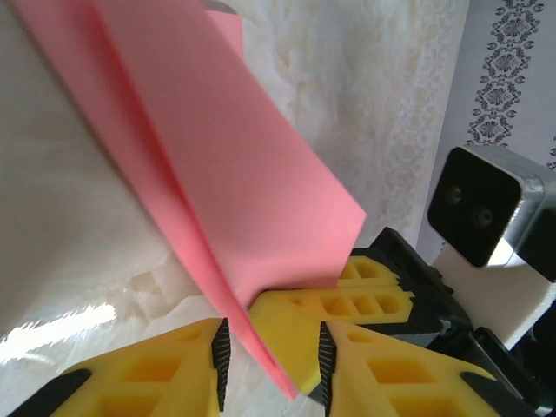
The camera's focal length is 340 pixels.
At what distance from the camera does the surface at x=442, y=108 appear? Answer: 554 mm.
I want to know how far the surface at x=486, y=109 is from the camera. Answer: 631 mm.
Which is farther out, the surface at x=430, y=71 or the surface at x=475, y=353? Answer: The surface at x=430, y=71.
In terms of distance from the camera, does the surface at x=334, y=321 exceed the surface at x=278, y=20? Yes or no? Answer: No.
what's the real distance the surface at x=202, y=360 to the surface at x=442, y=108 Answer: 600 mm.
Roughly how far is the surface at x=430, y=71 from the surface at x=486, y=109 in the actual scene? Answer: 289 mm.
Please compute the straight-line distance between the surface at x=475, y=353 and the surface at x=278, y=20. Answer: 165 mm.
